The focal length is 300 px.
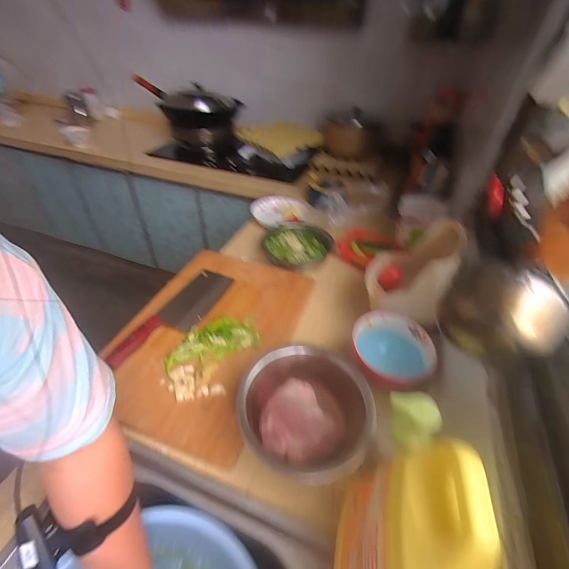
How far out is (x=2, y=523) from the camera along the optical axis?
381mm

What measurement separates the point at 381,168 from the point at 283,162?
46.0 cm

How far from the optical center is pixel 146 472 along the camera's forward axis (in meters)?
0.436

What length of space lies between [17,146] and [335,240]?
1.778 metres

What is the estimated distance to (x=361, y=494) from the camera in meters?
0.351

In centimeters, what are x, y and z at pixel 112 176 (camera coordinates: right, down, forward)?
(-87.2, -54.7, 151.8)

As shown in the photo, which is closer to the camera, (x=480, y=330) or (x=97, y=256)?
(x=480, y=330)

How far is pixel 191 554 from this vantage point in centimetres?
45.7

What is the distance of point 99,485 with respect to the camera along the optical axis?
12.97 inches

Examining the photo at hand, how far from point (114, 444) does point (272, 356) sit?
236mm

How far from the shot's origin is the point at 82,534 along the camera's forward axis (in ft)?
1.110

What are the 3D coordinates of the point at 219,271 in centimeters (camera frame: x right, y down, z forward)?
(-16.1, -3.1, 74.2)

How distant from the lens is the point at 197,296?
71.1cm

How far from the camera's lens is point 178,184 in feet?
4.596

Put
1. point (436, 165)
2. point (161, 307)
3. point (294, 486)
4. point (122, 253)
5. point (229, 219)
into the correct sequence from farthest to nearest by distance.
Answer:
point (122, 253) > point (229, 219) > point (436, 165) > point (161, 307) > point (294, 486)

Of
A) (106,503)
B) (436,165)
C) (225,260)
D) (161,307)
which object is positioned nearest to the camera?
(106,503)

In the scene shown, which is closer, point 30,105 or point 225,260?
point 225,260

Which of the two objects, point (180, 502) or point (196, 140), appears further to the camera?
point (196, 140)

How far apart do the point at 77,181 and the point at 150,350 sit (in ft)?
4.892

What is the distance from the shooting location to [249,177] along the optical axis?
4.327 ft

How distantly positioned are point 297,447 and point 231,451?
101mm

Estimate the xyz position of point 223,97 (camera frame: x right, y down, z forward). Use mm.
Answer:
(-306, -946, 1517)

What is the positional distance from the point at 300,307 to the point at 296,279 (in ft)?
0.241
